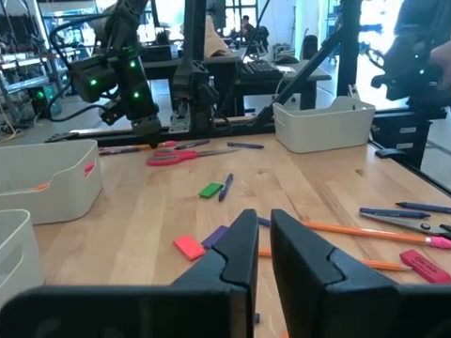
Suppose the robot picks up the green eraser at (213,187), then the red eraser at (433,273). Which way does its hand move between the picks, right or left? Right.
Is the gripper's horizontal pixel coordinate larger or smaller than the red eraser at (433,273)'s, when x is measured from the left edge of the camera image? Smaller.
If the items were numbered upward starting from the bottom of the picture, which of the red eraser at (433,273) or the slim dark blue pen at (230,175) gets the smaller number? The red eraser.
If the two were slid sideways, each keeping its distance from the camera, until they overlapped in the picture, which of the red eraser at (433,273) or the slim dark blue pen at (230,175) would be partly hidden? The slim dark blue pen.
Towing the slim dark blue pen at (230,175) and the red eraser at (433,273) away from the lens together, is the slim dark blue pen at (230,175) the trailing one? No.
